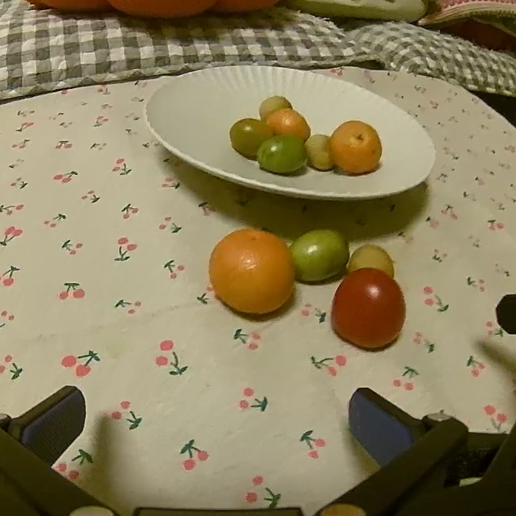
The real width of the large orange located at x=252, y=274 is roughly 3.9 centimetres.
The direct distance between the white ribbed plate located at x=192, y=111 and the large orange located at x=252, y=274 works out to 17.8 centimetres.
From the viewpoint of this photo, the large orange located at x=252, y=274 is 19.2 centimetres away.
The camera is separated from the white ribbed plate located at x=192, y=111 by 30.8 centimetres.
